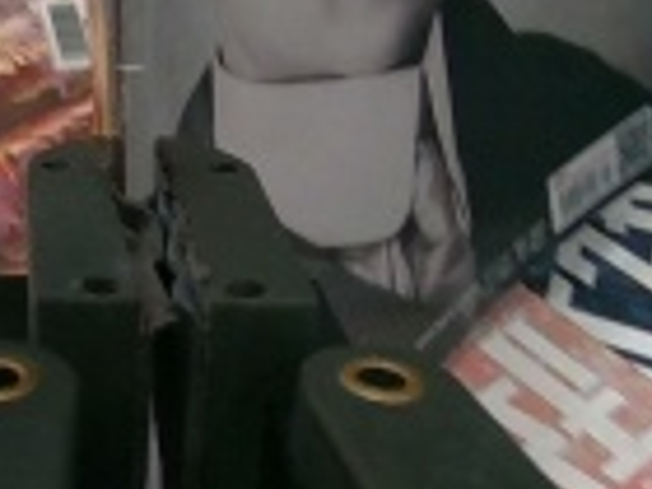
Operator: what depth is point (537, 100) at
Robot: It's roughly 23.2cm from the lens.
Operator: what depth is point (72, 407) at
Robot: It's roughly 7.2cm from the lens.
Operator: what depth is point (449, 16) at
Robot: It's roughly 19.8cm from the lens.
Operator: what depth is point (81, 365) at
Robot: It's roughly 8.3cm from the lens.
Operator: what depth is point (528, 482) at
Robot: It's roughly 7.2cm from the lens.
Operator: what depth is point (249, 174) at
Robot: It's roughly 11.4cm from the lens.
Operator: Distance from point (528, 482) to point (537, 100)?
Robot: Straight line: 17.0cm.
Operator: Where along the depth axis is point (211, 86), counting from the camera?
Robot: The depth is 15.7cm.
